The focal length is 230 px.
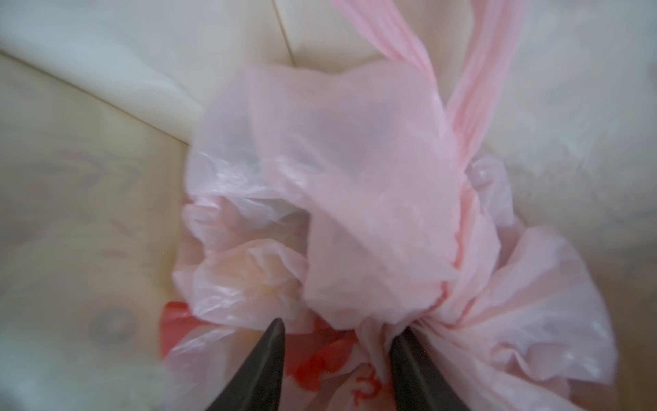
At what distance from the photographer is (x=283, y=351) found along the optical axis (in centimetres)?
9.2

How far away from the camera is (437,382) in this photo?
0.202 feet

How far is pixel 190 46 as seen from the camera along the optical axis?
0.279 feet

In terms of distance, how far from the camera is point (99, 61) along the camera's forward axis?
8.5cm

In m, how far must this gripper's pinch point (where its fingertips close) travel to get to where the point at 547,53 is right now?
0.11

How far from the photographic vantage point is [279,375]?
86 mm

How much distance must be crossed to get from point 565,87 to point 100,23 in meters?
0.14

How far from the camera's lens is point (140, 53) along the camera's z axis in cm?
8.5

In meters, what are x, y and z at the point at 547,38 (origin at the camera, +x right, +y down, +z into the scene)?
(0.050, -0.036, 0.055)

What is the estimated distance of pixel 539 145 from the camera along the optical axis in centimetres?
7.9

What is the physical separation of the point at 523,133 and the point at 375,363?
0.09m

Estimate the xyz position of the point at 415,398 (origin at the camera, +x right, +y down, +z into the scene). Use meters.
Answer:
(0.022, 0.051, 0.063)

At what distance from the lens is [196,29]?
8.0 centimetres

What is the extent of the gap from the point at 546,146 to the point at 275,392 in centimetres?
12.3

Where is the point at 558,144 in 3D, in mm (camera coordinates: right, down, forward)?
(72, -17, 74)

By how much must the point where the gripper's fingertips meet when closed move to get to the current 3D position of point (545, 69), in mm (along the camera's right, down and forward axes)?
(55, -82, -35)

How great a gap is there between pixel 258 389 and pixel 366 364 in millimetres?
42

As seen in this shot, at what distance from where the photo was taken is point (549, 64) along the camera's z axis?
5.8cm

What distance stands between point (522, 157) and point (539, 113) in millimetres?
20

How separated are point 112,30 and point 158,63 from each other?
0.01 meters
